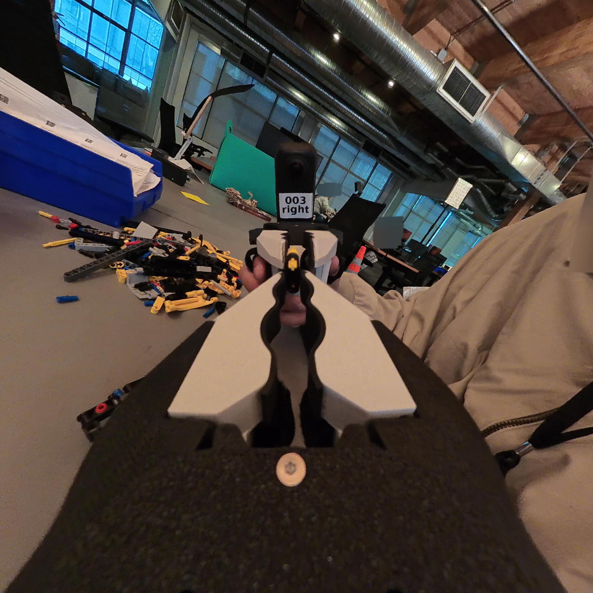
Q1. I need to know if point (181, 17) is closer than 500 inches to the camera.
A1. yes

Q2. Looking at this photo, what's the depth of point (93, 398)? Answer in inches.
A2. roughly 7.1 inches

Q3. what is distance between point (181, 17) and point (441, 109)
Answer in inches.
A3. roughly 212.6 inches

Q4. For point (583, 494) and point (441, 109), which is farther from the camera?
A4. point (441, 109)

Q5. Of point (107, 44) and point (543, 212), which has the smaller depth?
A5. point (543, 212)

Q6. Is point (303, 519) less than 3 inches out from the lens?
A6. yes

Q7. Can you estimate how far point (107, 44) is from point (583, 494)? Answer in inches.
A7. roughly 291.0 inches

